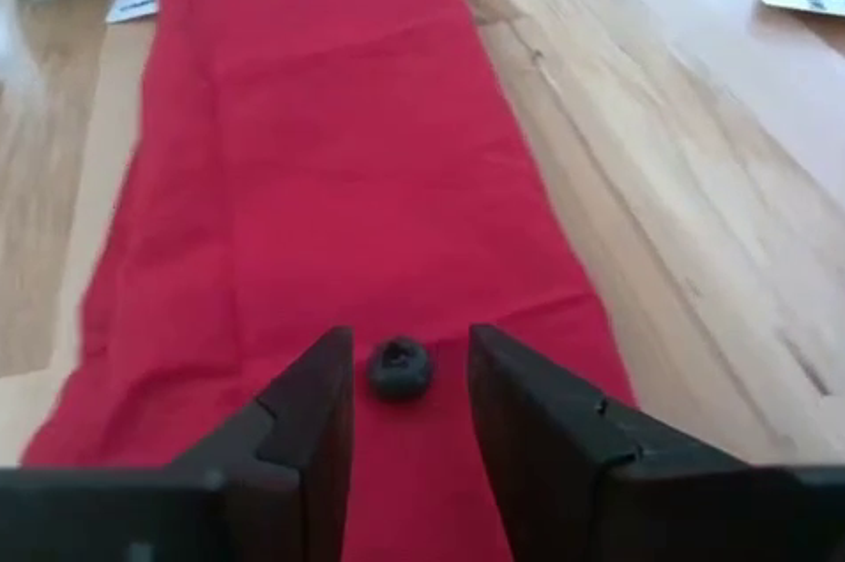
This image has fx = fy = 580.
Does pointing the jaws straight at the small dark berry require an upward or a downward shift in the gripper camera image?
down
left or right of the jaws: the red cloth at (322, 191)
left
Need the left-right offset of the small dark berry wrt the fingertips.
1 mm left
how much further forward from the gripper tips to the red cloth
67 mm
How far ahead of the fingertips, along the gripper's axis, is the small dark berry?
16 mm
